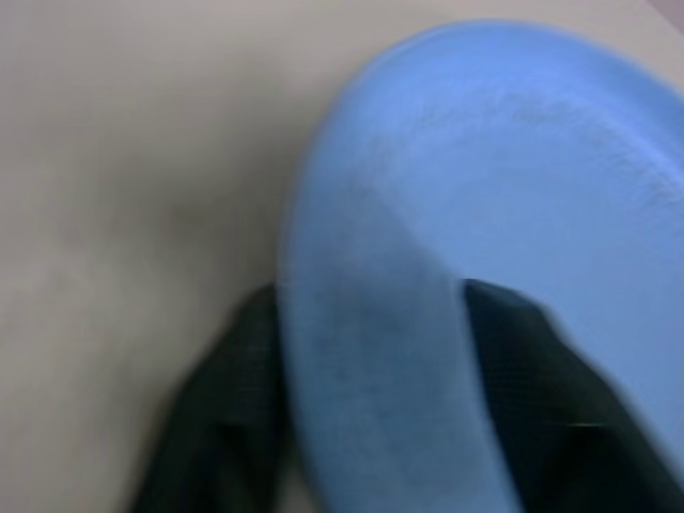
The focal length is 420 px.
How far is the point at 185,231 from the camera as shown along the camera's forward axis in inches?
3.79

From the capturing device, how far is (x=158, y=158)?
102 millimetres

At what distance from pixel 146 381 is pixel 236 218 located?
0.040 metres

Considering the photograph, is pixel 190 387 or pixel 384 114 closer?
pixel 190 387

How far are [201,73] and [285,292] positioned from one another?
0.226ft

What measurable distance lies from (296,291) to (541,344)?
0.160 feet

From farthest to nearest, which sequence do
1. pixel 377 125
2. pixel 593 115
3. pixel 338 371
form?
1. pixel 593 115
2. pixel 377 125
3. pixel 338 371

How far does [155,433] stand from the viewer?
0.080 meters

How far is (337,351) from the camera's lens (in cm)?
9.3

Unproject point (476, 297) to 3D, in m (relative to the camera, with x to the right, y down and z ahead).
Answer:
(0.030, 0.009, 0.094)

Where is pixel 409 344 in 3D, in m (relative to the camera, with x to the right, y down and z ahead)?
(0.017, 0.021, 0.103)

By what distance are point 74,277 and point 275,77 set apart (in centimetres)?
7.4

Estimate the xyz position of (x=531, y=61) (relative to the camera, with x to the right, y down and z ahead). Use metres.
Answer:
(0.068, -0.071, 0.150)

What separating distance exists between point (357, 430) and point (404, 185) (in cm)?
6.6

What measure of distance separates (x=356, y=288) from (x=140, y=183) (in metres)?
0.056

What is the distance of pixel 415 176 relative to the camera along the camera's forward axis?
0.400ft

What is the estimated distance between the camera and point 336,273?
0.325 ft

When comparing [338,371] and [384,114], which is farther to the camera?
[384,114]

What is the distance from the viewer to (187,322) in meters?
0.088

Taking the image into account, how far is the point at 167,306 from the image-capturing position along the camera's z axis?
88 mm

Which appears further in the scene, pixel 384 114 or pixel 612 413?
pixel 384 114

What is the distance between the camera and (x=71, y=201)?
0.299 feet

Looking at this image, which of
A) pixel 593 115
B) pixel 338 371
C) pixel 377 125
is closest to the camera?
pixel 338 371
